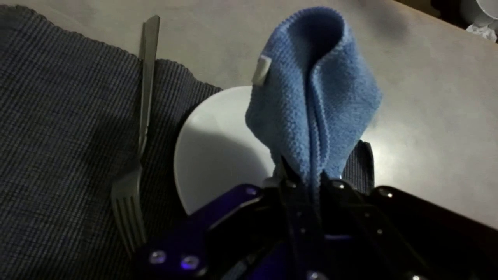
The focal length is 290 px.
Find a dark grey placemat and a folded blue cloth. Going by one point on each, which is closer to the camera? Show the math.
Dark grey placemat: at (50, 116), depth ≈ 19.5 cm
Folded blue cloth: at (291, 105), depth ≈ 13.5 cm
Depths: 13.5 < 19.5
Answer: folded blue cloth
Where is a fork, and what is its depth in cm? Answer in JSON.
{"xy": [146, 89], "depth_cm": 21.8}
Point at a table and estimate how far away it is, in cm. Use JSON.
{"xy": [427, 109], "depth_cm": 32.8}
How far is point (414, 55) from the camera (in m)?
0.351
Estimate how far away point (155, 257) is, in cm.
8.3
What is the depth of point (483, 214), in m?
0.304
